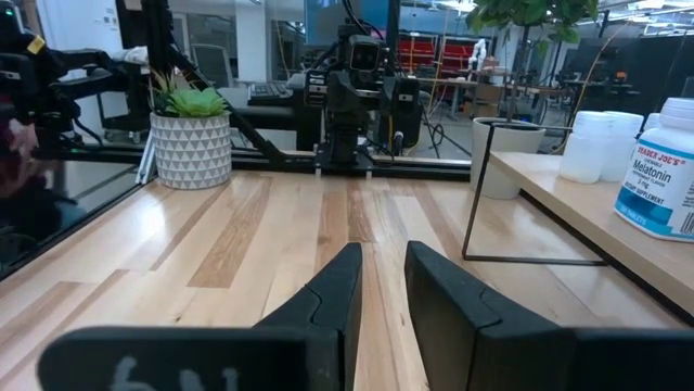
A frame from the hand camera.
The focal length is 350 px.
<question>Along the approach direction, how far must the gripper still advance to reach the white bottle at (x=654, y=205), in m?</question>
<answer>0.122</answer>
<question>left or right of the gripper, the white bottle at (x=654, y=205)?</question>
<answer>right</answer>
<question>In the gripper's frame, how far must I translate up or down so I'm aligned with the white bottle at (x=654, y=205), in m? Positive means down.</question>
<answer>0.031</answer>
